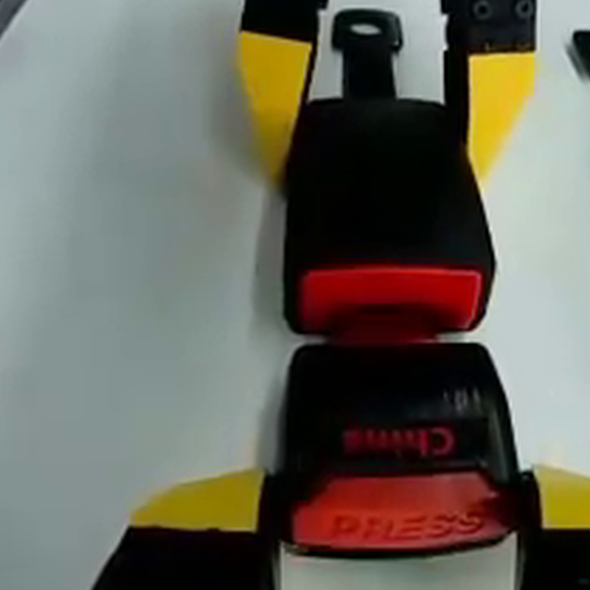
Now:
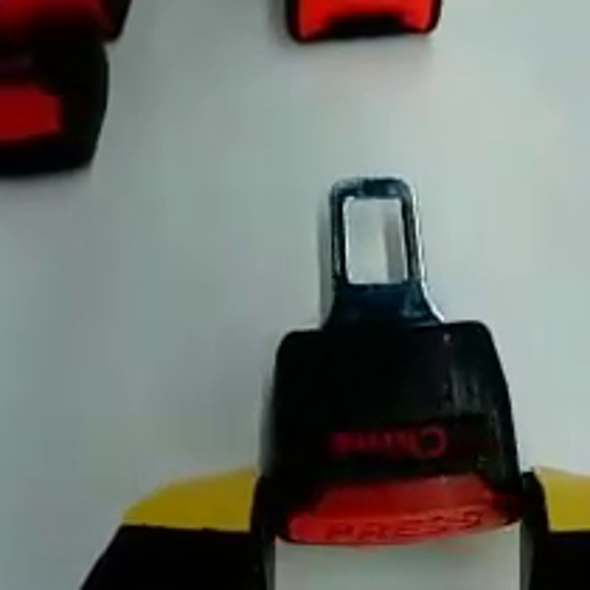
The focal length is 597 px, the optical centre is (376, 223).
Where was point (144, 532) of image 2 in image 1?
on the gripper
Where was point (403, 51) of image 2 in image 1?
out of view
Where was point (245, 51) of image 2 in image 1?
out of view
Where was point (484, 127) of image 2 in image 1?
out of view
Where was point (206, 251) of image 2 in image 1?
out of view
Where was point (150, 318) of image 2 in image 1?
out of view
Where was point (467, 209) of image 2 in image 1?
out of view
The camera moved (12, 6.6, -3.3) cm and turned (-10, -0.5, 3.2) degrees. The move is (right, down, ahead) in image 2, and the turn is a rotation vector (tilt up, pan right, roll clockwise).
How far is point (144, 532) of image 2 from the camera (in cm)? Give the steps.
Same point in image 1: it moves with the camera, so can't triangulate
Depth ≈ 7.9 cm
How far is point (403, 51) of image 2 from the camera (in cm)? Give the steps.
Same point in image 1: out of view, so can't triangulate
Depth ≈ 19.5 cm
